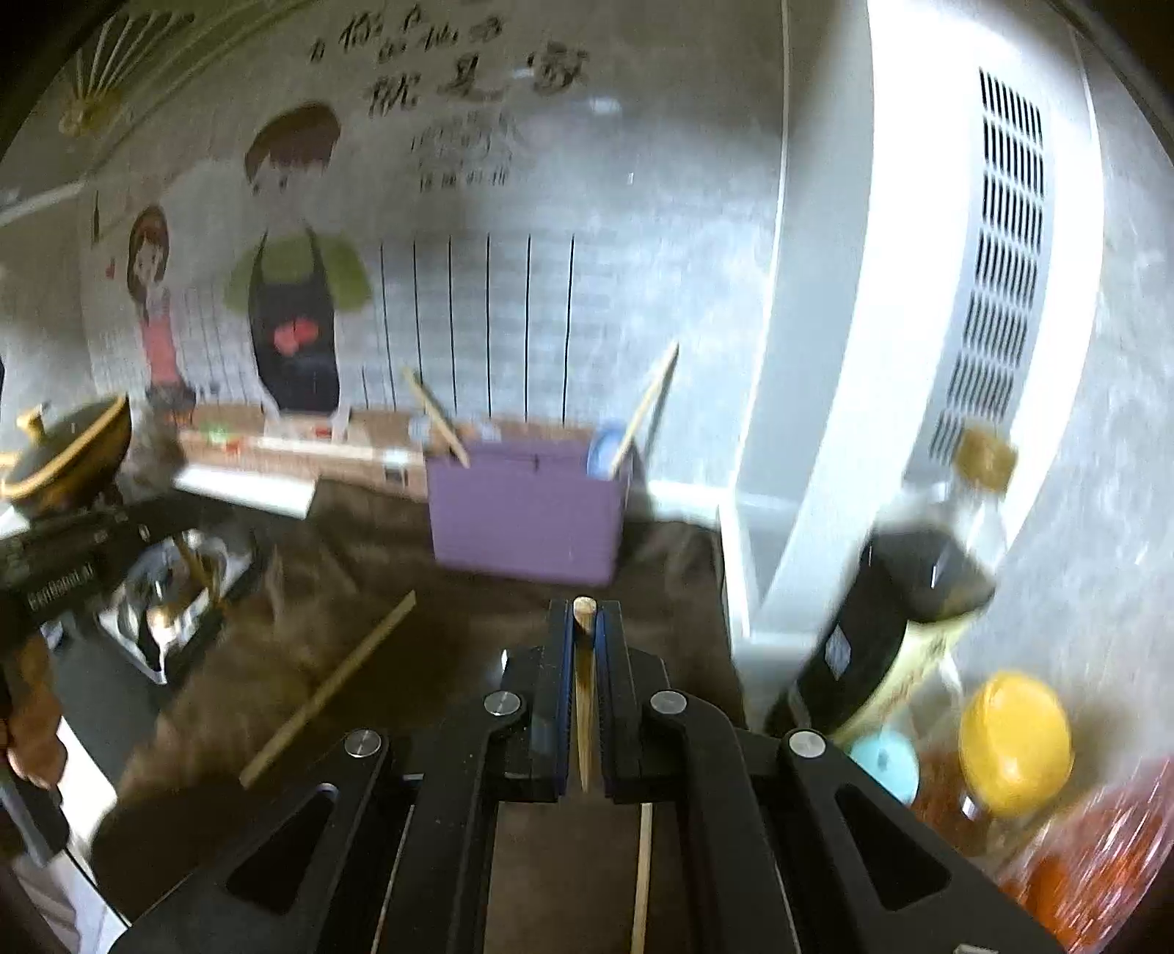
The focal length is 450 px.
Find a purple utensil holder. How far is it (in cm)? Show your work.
Location: (527, 514)
Edges: (428, 502), (623, 515)
Size in the image = sqrt((623 - 428)^2 + (515 - 502)^2) = 195 px
Physical size ≈ 18.0 cm
Distance = focal length * physical size / size in the image = 450 * 18.0 / 195 = 41.5 cm
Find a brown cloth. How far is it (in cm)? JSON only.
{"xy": [564, 862], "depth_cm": 21.5}
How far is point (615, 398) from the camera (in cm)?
44.5
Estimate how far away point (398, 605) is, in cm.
38.2
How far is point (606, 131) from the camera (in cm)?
30.0
